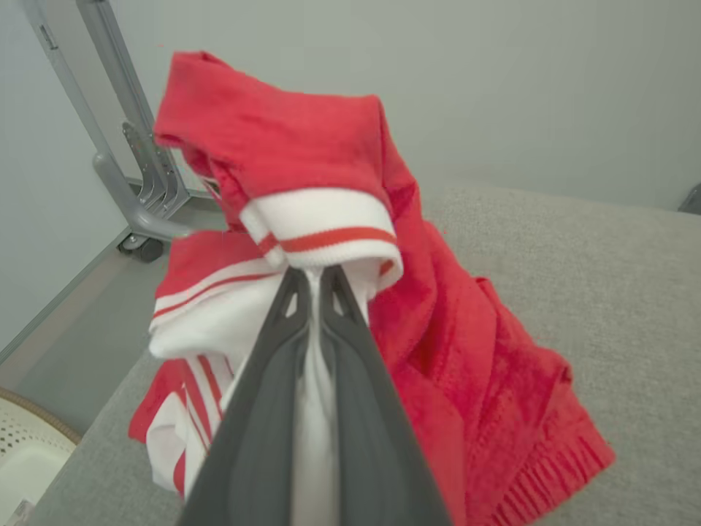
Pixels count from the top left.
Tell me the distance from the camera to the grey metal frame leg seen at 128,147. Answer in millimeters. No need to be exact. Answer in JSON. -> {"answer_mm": 710}
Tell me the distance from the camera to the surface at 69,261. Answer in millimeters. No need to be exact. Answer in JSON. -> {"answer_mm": 581}
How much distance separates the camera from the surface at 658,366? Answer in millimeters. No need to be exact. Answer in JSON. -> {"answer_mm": 204}
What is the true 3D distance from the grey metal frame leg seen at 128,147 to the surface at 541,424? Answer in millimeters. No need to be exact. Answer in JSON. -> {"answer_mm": 851}
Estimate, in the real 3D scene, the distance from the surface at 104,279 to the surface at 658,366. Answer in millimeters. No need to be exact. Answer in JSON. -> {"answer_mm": 876}
